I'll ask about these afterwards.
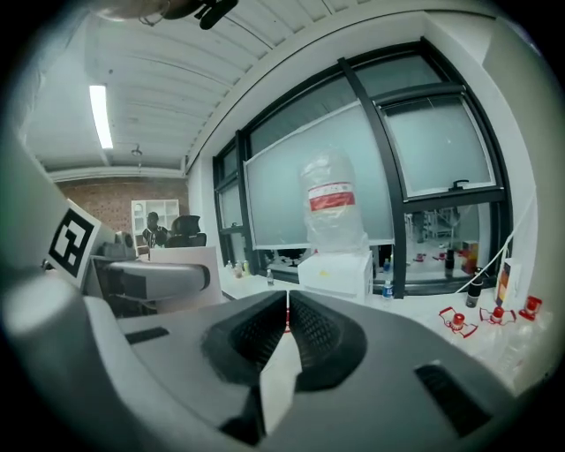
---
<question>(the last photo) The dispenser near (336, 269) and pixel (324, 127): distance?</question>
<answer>About 48.3 inches.</answer>
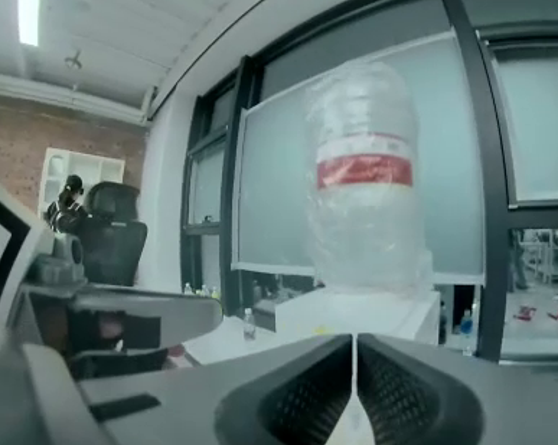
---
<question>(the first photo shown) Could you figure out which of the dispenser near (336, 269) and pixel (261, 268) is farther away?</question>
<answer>Pixel (261, 268) is deeper.</answer>
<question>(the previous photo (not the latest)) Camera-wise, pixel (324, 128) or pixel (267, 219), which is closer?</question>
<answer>Should be pixel (324, 128).</answer>
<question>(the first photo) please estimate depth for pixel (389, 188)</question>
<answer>Looks like 29.6 inches.</answer>
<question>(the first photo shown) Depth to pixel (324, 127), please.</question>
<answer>41.4 inches or so.</answer>
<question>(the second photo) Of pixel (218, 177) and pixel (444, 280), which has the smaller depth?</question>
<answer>Pixel (444, 280) is nearer.</answer>
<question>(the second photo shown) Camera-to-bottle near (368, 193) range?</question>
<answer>The camera is 13.8 inches from the bottle near (368, 193).</answer>
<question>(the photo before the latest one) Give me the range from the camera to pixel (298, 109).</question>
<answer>Approximately 49.6 inches.</answer>
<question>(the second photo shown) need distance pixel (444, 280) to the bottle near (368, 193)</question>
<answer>About 25.8 inches apart.</answer>
